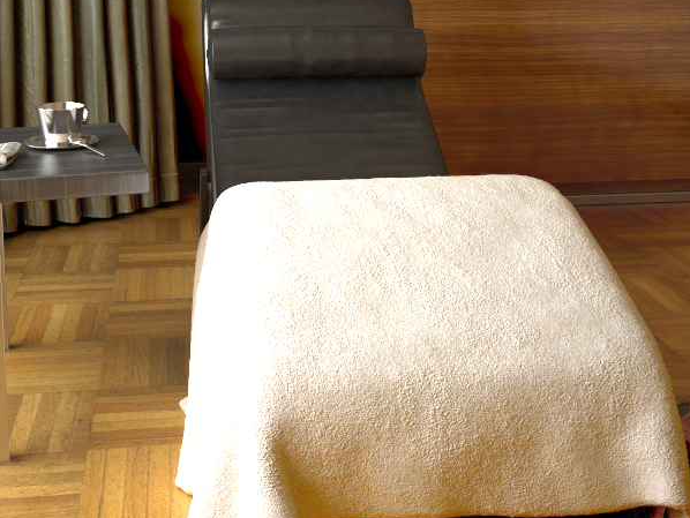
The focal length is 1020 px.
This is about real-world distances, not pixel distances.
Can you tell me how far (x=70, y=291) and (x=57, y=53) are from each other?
842mm

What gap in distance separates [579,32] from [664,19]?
1.01ft

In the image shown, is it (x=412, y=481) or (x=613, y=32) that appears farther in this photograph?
(x=613, y=32)

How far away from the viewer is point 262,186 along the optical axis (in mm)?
1765

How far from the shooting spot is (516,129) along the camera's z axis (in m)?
3.52

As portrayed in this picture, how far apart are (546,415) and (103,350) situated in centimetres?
126

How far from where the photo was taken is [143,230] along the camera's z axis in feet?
10.8

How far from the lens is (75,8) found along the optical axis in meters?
3.16

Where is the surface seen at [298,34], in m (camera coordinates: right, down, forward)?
(-0.12, -0.57, 2.55)

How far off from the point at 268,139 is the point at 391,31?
442 mm

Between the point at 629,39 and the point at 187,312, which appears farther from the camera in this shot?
the point at 629,39

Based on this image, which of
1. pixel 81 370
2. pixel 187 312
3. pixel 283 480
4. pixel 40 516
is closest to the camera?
pixel 283 480

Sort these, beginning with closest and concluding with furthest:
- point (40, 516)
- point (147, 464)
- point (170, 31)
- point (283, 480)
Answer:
point (283, 480), point (40, 516), point (147, 464), point (170, 31)

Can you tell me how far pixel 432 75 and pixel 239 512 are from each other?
2262mm

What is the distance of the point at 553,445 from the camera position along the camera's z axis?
1.42m

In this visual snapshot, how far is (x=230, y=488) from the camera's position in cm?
140

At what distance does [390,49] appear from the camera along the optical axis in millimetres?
2583

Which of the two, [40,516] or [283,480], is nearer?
[283,480]

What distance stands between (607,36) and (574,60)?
143 mm

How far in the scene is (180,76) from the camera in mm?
3698

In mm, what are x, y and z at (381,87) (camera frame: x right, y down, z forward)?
(97, -451, 2663)

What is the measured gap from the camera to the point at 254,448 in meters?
1.35

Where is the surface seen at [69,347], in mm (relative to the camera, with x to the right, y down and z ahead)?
(-636, 203, 2395)
